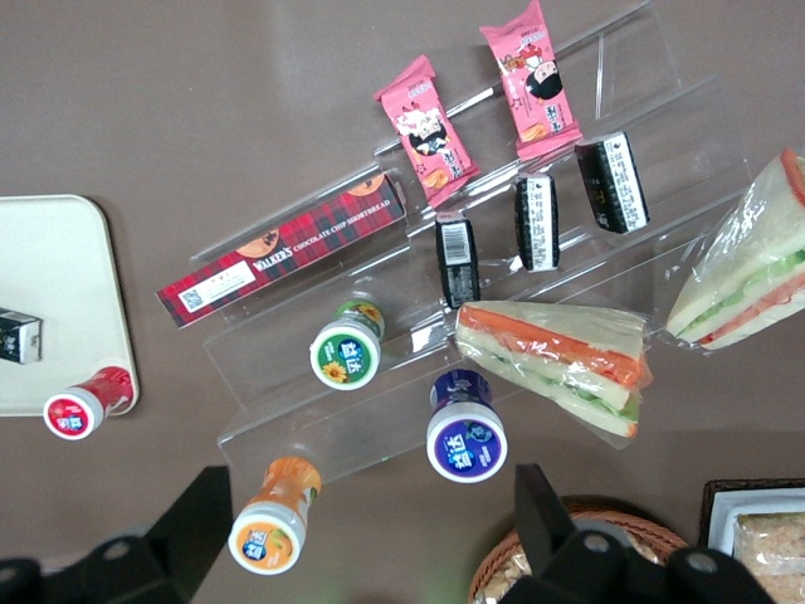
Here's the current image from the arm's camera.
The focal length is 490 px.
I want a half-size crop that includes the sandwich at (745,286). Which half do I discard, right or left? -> left
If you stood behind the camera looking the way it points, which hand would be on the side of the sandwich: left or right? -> right
